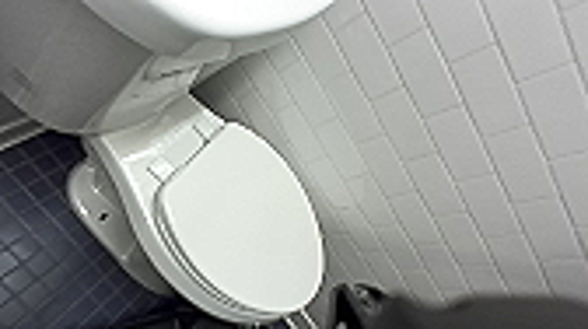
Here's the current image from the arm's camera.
[request] I need the width of the lid seen at column 236, row 211.
(A) 67.3 centimetres
(B) 42.4 centimetres
(C) 26.7 centimetres
[reply] (B)
[request] What's the distance from my viewpoint to the lid seen at column 236, row 211?
(A) 21.4 centimetres
(B) 38.2 centimetres
(C) 68.1 centimetres
[reply] (C)
